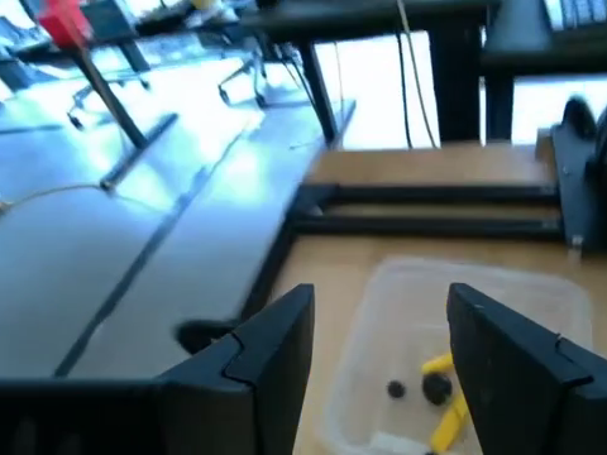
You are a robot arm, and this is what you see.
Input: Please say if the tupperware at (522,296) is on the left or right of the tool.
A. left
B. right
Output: B
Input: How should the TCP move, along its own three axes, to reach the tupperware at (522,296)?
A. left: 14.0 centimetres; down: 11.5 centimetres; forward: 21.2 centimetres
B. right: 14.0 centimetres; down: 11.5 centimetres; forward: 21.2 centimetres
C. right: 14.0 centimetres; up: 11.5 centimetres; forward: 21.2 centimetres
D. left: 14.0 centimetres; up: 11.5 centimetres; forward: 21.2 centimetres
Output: B
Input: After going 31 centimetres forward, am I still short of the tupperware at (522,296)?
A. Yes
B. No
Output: B
